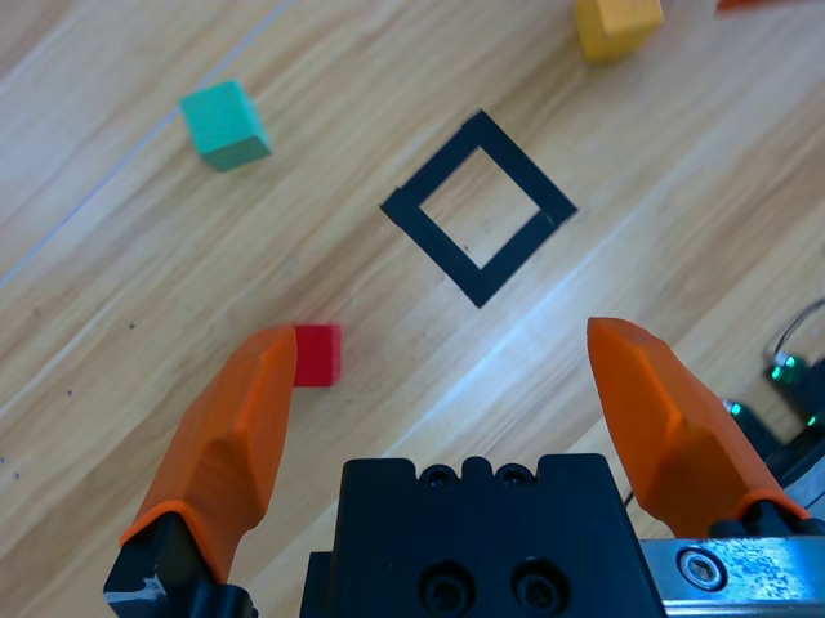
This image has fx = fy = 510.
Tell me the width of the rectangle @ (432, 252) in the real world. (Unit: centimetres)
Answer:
10.2 cm
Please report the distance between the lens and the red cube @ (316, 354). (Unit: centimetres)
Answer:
32.5 cm
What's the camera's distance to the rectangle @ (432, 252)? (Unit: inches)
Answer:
14.4 in
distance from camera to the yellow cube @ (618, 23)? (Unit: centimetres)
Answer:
32.5 cm
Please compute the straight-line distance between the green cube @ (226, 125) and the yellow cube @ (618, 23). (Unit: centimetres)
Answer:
26.1 cm
